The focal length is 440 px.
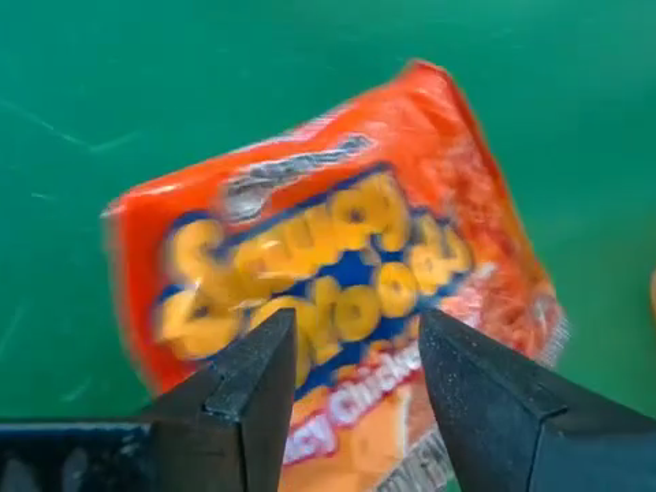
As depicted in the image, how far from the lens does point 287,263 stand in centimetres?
11.7

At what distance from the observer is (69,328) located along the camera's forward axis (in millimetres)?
126

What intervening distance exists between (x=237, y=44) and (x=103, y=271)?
0.091m

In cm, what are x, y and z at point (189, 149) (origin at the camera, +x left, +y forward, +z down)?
(4.6, 14.7, -3.2)

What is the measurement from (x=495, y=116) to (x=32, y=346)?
205mm

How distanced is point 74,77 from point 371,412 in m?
0.134

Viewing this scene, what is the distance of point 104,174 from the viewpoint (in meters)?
0.135

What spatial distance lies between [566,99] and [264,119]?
0.552 ft

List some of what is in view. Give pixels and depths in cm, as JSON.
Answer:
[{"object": "packet", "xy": [330, 246], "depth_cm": 12.3}]

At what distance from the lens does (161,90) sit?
14.5cm

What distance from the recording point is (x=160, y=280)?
108mm

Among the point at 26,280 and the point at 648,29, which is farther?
the point at 648,29

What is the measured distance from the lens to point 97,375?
0.418ft

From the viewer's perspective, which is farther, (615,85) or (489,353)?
(615,85)

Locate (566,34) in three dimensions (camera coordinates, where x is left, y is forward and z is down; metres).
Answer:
(-0.128, 0.240, -0.114)

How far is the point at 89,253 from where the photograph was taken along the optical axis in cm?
13.1

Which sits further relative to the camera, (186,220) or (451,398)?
(186,220)

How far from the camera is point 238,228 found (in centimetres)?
11.4
